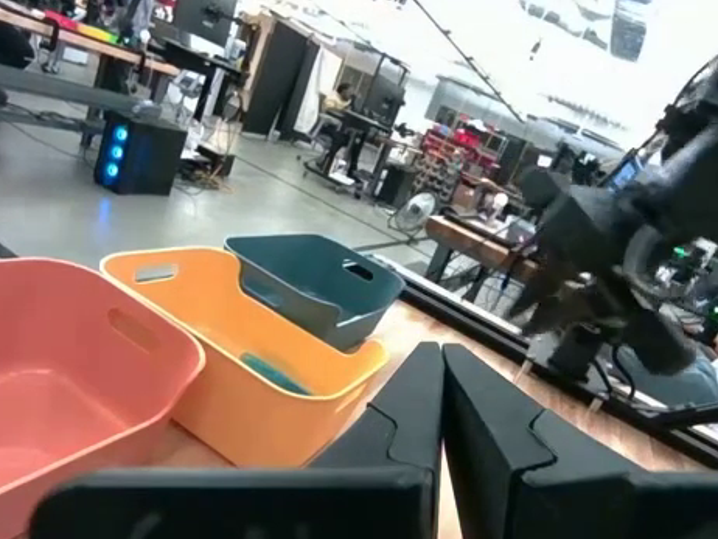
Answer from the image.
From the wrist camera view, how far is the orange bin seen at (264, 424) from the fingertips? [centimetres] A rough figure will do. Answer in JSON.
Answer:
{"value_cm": 23}
